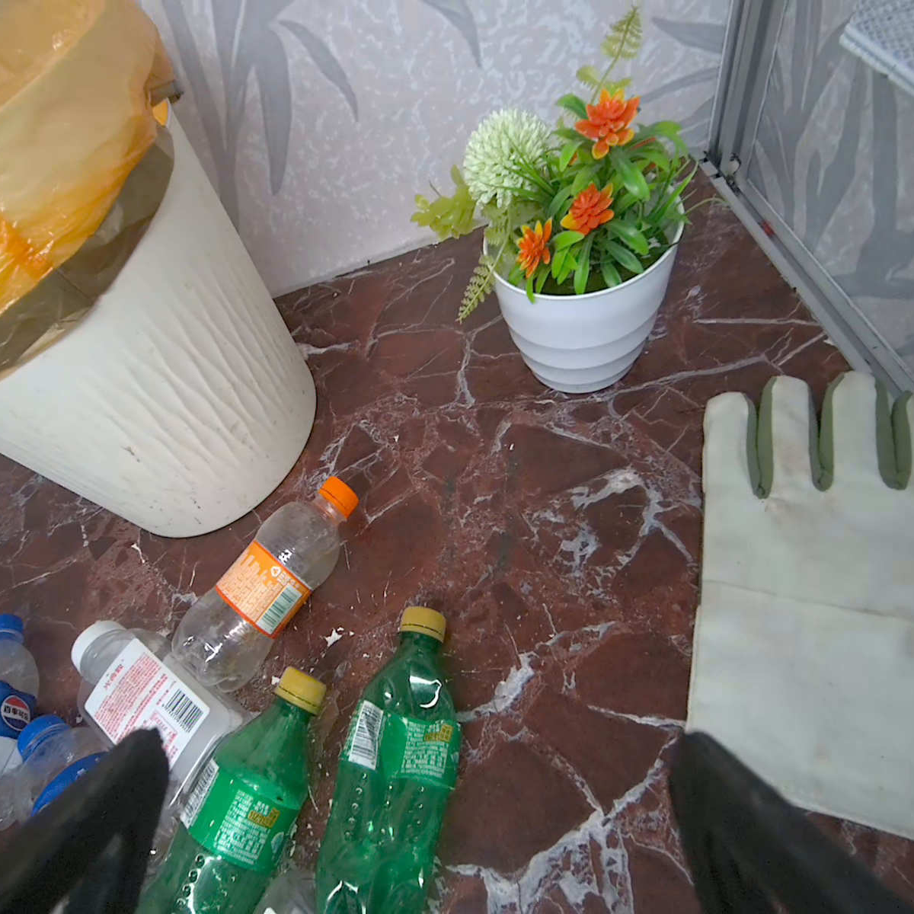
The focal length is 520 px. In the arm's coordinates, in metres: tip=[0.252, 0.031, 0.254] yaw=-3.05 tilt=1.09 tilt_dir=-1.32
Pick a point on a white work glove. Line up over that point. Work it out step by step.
White work glove: at (838, 602)
Going straight down, the gripper lands at: (534, 808)
Gap right in the image ≈ 0.183 m
Gap up in the image ≈ 0.088 m
Image right, in the arm's axes = (cos(yaw), sin(yaw)) = (cos(-3.05), sin(-3.05)) = (-0.996, -0.091)
Image up, in the arm's axes = (-sin(yaw), cos(yaw)) = (0.091, -0.996)
Move = gap right × image right + gap up × image up = 0.183 × (-0.996, -0.091) + 0.088 × (0.091, -0.996) = (-0.174, -0.104) m
Goal = tip + move = (0.252, 0.031) + (-0.174, -0.104) = (0.078, -0.073) m
Length of the move = √((-0.174)² + (-0.104)²) = 0.203 m
Lined up to begin with (within 0.02 m)? 0.203 ≥ 0.02, so no
